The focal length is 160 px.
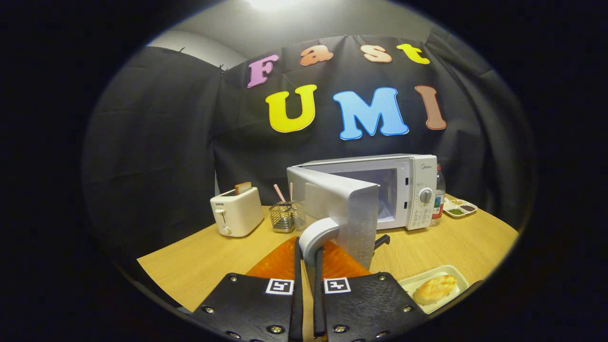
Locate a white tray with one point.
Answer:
[413, 282]

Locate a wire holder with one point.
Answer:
[283,216]

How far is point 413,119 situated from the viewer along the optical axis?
57.0cm

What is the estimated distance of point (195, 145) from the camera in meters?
0.746

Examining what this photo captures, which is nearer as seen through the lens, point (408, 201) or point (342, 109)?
point (408, 201)

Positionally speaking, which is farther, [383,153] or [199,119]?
[199,119]

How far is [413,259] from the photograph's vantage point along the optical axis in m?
0.243

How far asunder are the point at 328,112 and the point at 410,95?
450mm

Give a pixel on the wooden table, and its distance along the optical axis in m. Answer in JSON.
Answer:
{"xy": [199, 266], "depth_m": 0.264}

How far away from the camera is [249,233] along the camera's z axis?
18.97 inches

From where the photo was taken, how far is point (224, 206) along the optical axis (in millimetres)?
440

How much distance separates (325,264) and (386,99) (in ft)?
2.591

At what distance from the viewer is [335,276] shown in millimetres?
75

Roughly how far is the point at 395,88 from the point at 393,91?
0.036 metres

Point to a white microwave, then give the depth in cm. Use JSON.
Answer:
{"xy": [408, 190], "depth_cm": 35.1}

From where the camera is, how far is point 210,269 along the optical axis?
26.3 cm

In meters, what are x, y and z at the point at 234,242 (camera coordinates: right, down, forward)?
(-0.238, 0.241, 0.423)

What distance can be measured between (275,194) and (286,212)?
1.219 ft

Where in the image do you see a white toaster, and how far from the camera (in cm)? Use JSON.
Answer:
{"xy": [236, 211], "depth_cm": 44.9}

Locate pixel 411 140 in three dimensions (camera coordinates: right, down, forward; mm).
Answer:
(478, -197, 595)

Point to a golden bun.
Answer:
(436, 288)

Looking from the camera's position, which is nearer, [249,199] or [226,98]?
[249,199]

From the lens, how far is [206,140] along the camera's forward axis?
2.689 feet
